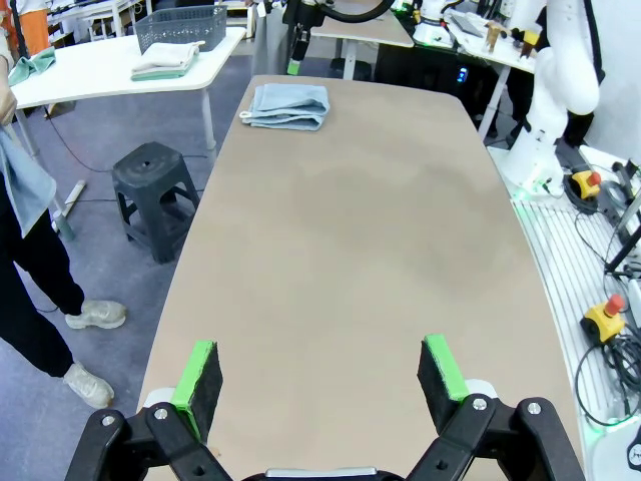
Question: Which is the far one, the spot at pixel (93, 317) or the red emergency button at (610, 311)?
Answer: the spot at pixel (93, 317)

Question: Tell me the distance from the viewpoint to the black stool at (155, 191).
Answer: 133.0 centimetres

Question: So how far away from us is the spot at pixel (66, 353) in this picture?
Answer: 99.8 centimetres

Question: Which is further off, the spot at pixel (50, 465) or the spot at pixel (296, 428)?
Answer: the spot at pixel (50, 465)

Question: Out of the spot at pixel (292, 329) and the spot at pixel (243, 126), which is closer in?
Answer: the spot at pixel (292, 329)

